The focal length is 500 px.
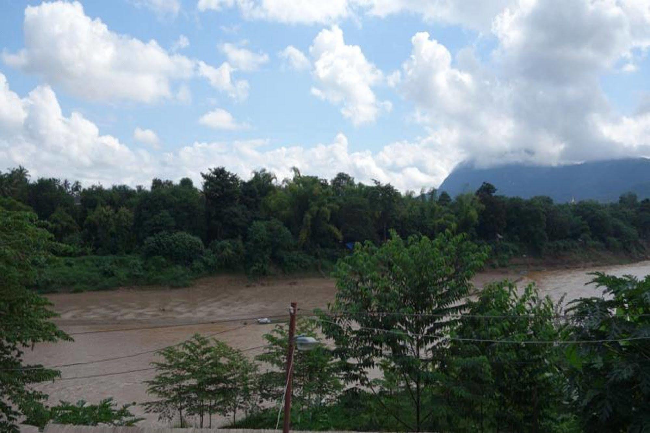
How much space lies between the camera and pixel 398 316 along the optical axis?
976cm

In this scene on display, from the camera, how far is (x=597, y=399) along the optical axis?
6.52m

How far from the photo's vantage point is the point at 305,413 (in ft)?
38.3

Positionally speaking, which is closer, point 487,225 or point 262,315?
point 262,315

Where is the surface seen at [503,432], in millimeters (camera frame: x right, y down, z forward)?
(3727, 4526, 10477)

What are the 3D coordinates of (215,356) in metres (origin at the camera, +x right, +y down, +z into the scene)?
(-2.68, 3.43, 12.27)

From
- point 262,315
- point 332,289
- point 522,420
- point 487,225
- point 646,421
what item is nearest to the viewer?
point 646,421

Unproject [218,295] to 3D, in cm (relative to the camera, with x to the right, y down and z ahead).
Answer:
(-791, 589, 3728)

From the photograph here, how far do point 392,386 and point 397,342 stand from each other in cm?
218

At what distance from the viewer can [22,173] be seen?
44062mm

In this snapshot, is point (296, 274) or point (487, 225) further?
point (487, 225)

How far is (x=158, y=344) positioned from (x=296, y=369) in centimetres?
1393

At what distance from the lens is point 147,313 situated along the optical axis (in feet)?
103

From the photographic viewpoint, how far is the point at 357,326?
10.5 meters

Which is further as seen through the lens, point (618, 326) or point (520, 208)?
point (520, 208)

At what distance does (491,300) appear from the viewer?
9695 millimetres

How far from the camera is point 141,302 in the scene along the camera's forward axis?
3412 centimetres

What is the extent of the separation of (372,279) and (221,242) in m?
32.5

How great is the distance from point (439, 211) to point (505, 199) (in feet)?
40.4

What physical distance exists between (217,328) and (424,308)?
65.8 feet

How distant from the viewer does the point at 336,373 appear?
11.6 metres

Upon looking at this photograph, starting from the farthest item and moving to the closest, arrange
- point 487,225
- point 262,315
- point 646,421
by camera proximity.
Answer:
1. point 487,225
2. point 262,315
3. point 646,421

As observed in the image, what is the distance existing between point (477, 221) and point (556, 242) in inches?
483
